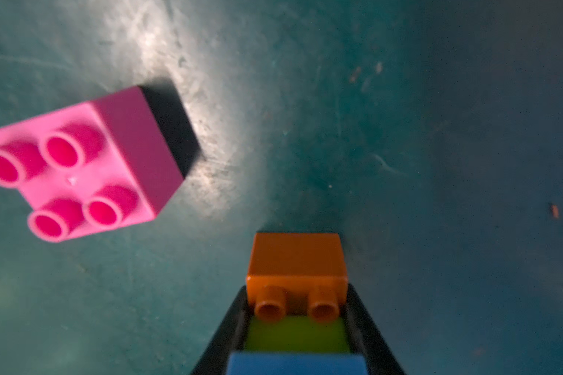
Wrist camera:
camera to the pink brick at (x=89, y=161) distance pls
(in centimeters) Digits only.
5.9
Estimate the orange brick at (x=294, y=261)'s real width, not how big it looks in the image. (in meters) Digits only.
0.030
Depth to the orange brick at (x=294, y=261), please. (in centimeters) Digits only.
7.9
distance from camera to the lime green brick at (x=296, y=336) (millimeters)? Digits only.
71
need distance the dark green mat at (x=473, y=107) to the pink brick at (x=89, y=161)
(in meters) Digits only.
0.105
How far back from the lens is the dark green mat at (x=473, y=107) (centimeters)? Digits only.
7.4
